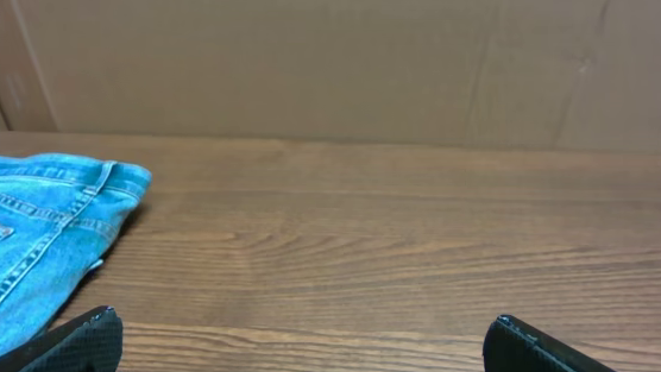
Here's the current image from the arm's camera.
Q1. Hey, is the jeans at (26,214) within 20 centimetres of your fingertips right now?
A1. No.

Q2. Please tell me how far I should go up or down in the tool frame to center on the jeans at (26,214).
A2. 9.7 centimetres down.

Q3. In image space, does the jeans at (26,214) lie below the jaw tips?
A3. No.

